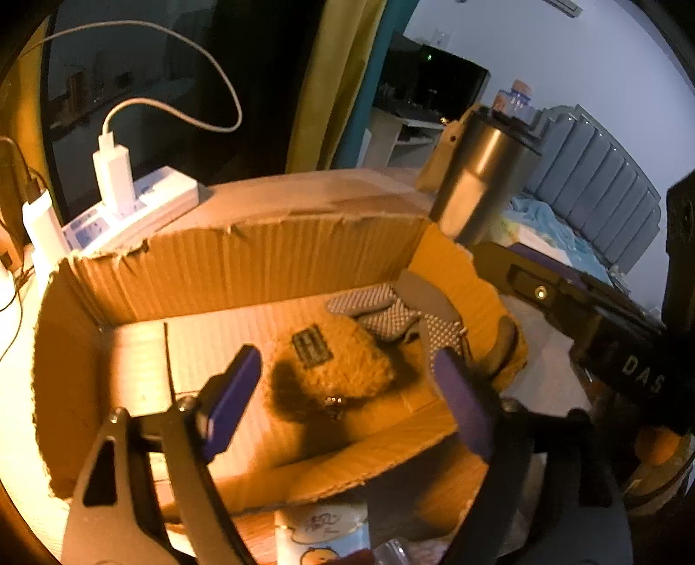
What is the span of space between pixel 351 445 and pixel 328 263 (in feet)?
0.394

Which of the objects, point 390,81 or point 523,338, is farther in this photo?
point 390,81

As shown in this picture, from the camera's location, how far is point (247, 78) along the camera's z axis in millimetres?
539

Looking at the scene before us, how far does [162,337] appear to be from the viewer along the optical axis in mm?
142

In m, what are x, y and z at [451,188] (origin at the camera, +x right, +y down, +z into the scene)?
(0.112, -0.098, 0.254)

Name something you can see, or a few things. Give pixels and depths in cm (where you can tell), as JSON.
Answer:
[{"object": "grey padded headboard", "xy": [608, 191]}, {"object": "power strip", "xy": [143, 204], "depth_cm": 18.9}, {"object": "fuzzy pouch", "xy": [335, 365], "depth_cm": 13.8}, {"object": "bed", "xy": [560, 244]}, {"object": "cardboard box", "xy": [243, 270], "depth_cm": 15.6}]

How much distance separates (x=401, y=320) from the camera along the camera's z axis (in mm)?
183

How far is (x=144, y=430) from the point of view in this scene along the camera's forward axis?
56 millimetres

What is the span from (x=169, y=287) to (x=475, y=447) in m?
0.173

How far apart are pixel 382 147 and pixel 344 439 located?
3.503 feet

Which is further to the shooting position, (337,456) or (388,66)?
(388,66)

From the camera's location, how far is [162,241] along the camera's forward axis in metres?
0.117

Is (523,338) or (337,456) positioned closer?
(337,456)

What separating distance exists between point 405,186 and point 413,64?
133.9cm

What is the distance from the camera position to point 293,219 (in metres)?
0.149

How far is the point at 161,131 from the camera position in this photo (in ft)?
1.424

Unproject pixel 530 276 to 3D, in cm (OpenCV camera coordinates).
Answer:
(8.1, -0.2, 9.6)

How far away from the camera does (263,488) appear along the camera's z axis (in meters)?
0.079
